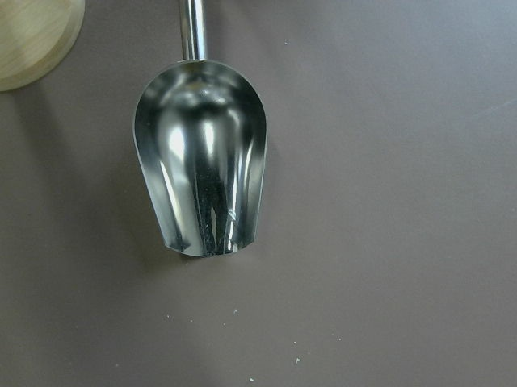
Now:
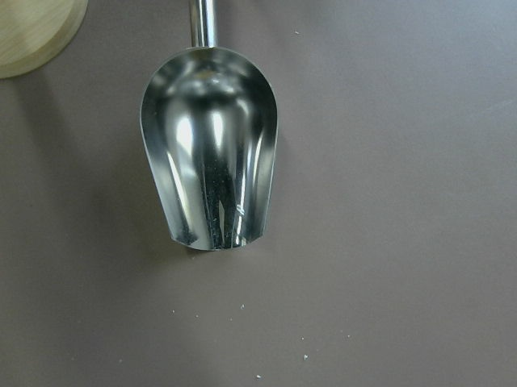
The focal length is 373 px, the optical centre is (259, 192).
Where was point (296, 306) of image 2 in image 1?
[288, 310]
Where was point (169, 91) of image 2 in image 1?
[161, 102]
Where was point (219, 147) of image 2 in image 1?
[211, 155]
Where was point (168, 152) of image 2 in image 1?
[161, 161]
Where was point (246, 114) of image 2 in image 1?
[237, 123]
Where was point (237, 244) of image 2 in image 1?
[229, 250]
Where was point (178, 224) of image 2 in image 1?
[172, 231]
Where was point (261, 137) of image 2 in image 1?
[251, 145]
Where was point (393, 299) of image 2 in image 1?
[384, 302]
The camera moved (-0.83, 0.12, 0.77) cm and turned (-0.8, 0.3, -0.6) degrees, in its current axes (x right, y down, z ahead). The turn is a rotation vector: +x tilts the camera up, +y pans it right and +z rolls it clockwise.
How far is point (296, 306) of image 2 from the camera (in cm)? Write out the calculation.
Match in image 1: (288, 310)
Lens distortion: small
Without the rotation = (288, 310) rotated by (0.8, -0.3, 0.6) degrees = (285, 305)
Shift in x = 285 - 296 = -11 px
Pixels from centre = 285 - 259 = 26 px
Depth = (focal length × move right - pixels from centre × move ahead) / shift = (373 × (-0.83) - 26 × 0.77) / (-11) = (-309.59 - 20.02) / (-11) = -329.61 / (-11) = 30.0 cm
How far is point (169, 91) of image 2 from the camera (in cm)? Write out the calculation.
Match in image 1: (161, 102)
Lens distortion: small
Without the rotation = (161, 102) rotated by (0.8, -0.3, 0.6) degrees = (160, 95)
Shift in x = 160 - 169 = -9 px, too small to triangulate
Depth ≈ 25.9 cm
